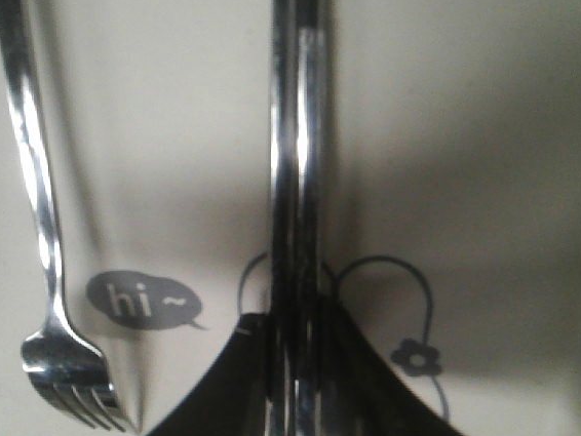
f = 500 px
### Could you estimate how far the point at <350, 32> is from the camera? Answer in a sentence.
The point at <350, 32> sits about 101 mm away.

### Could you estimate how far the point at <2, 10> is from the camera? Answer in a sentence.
The point at <2, 10> sits about 109 mm away.

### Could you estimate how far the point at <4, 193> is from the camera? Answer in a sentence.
The point at <4, 193> sits about 130 mm away.

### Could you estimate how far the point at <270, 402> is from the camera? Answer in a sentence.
The point at <270, 402> sits about 128 mm away.

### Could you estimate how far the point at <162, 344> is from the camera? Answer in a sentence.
The point at <162, 344> sits about 140 mm away.

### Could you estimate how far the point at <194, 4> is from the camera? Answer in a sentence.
The point at <194, 4> sits about 104 mm away.

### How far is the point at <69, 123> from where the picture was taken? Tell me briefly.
About 120 mm from the camera.

